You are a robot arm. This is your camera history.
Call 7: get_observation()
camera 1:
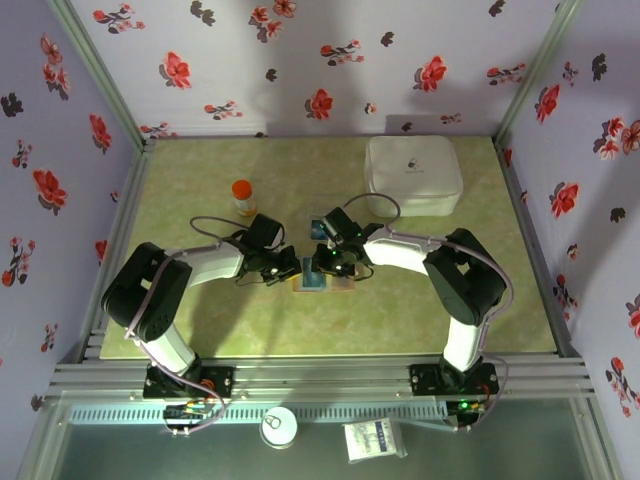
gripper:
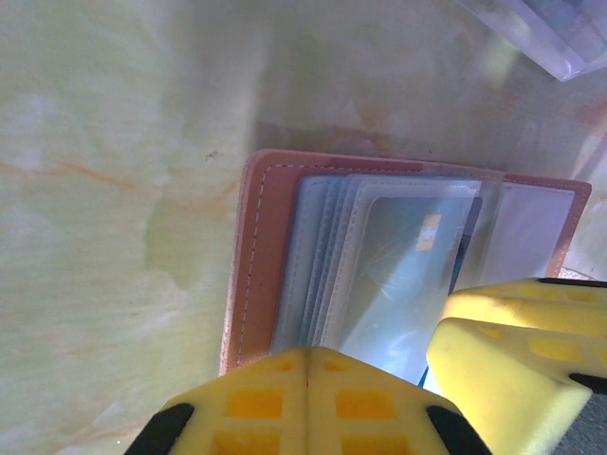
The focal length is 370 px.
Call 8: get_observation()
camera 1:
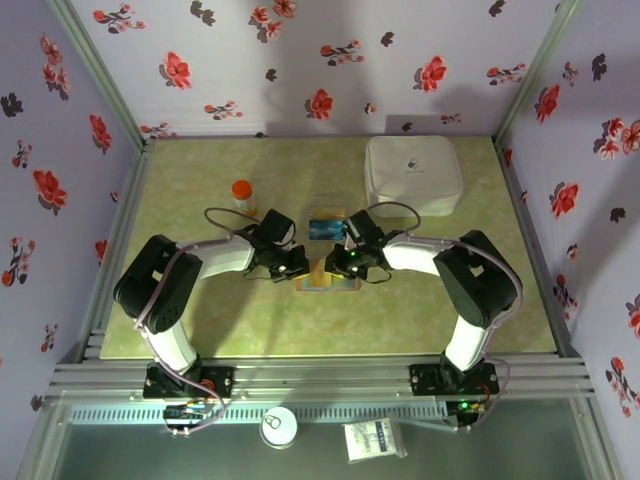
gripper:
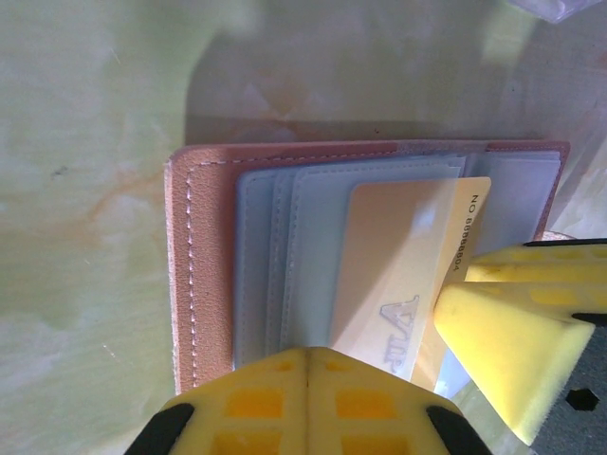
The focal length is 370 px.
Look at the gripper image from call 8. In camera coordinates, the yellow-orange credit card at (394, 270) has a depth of ten centimetres.
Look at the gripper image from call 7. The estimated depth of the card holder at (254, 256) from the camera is eight centimetres.
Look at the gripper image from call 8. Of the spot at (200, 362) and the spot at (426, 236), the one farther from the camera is the spot at (426, 236).
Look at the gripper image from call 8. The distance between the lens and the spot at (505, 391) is ten centimetres.
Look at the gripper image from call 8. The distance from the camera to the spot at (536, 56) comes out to thirteen centimetres.
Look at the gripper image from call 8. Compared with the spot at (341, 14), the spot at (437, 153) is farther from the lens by three centimetres.
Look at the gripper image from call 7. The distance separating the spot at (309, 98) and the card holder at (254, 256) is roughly four centimetres.
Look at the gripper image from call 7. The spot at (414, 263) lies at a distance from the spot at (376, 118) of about four centimetres.
